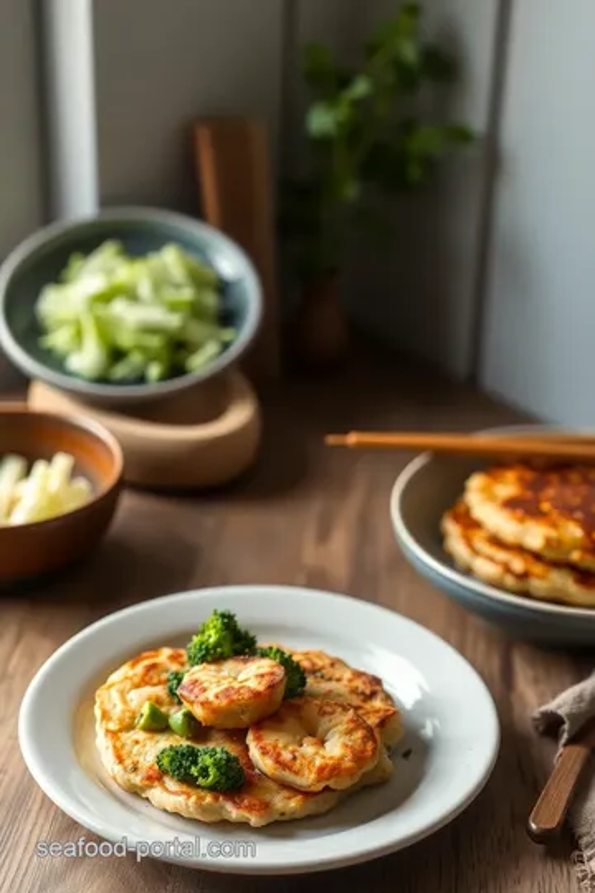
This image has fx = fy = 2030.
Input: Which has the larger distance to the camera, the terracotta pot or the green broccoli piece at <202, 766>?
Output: terracotta pot
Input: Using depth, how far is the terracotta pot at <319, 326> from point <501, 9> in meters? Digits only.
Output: 0.29
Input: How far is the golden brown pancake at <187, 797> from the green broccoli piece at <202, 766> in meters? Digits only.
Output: 0.02
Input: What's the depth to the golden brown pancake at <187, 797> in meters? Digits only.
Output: 1.04
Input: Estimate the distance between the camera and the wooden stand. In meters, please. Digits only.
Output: 1.40
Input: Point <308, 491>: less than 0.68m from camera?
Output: no
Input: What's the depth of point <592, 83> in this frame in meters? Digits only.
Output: 1.44
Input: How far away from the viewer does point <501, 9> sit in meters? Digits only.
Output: 1.50
